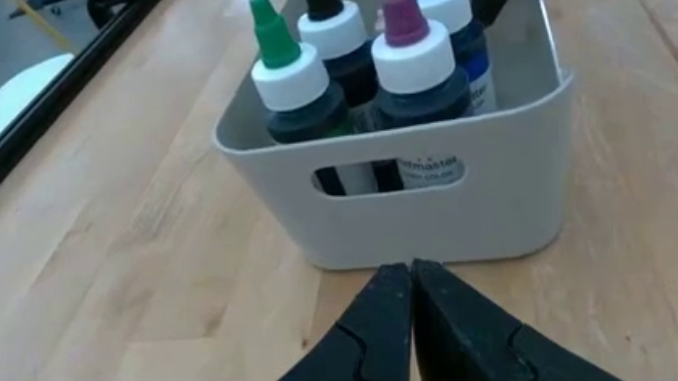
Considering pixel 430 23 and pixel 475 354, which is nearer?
pixel 475 354

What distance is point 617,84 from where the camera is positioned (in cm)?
28.0

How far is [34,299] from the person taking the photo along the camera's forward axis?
30.9cm

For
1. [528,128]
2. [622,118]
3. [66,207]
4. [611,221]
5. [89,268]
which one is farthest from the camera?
[66,207]

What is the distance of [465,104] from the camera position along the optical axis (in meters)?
0.186

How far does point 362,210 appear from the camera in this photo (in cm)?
21.5

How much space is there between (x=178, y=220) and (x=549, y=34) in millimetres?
230

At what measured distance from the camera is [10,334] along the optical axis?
0.962 ft

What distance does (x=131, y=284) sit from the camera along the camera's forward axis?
29.1cm

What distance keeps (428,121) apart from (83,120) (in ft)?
1.285

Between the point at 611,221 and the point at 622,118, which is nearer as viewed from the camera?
the point at 611,221

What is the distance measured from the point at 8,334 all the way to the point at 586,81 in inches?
13.89

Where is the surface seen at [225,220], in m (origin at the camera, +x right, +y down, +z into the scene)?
(-0.066, 0.017, 0.306)

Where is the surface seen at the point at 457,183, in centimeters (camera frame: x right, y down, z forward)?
(4.5, -0.3, 19.5)

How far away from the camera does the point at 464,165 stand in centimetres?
19.8

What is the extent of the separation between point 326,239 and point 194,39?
378 millimetres

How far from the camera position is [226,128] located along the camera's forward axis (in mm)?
212

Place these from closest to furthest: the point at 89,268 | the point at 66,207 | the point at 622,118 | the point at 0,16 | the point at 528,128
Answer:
the point at 528,128 < the point at 622,118 < the point at 89,268 < the point at 66,207 < the point at 0,16

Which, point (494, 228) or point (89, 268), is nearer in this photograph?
point (494, 228)

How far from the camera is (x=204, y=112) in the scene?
41.2 centimetres

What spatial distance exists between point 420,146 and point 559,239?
0.277 ft

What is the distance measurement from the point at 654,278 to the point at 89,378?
252 mm

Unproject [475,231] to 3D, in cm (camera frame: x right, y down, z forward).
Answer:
(5.7, 1.7, 21.6)
